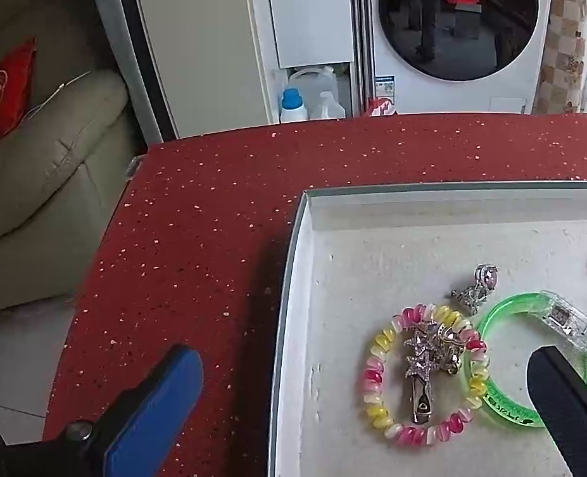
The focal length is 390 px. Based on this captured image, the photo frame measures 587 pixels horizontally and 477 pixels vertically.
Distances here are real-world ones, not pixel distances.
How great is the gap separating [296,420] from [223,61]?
0.838 metres

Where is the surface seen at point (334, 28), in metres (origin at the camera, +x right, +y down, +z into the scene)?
(0.099, -0.626, 1.043)

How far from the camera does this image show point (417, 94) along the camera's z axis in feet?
3.720

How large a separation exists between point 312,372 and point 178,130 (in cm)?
91.0

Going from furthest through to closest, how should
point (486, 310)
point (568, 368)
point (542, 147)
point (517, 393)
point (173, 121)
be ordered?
point (173, 121)
point (542, 147)
point (486, 310)
point (517, 393)
point (568, 368)

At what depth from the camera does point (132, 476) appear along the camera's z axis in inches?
2.76

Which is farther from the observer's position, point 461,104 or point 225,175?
point 461,104

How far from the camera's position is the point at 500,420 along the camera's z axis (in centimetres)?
15.4

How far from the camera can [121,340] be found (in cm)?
23.6

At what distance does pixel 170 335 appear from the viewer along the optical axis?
23.3 centimetres

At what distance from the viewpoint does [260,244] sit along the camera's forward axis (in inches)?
10.70

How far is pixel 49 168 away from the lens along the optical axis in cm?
63.6

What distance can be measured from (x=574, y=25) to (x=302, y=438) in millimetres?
1418

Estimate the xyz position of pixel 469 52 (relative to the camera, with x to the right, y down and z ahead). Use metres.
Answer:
(0.516, -0.574, 1.008)

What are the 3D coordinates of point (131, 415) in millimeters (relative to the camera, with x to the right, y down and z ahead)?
(-39, 40, 78)

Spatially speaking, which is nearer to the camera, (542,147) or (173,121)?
(542,147)

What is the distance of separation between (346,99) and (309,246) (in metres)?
1.049

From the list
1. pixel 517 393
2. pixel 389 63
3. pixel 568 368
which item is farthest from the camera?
pixel 389 63

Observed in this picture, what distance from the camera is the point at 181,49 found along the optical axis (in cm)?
80.8

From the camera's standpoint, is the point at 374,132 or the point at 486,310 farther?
the point at 374,132

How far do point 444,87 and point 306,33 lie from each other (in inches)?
18.40

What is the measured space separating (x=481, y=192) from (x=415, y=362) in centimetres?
11.9

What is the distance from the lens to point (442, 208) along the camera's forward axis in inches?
9.39
